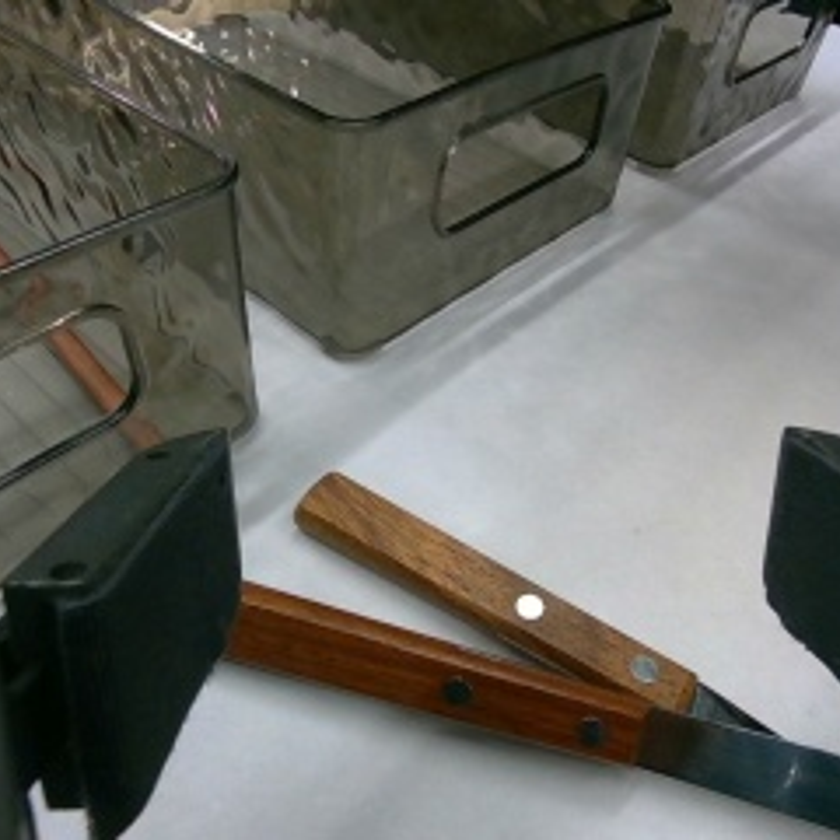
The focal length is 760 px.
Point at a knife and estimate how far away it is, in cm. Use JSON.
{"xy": [302, 638], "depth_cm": 15.6}
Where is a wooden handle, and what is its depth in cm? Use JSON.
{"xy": [348, 516], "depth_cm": 18.1}
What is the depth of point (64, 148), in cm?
21.3
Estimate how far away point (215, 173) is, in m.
0.165
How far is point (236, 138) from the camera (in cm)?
20.8
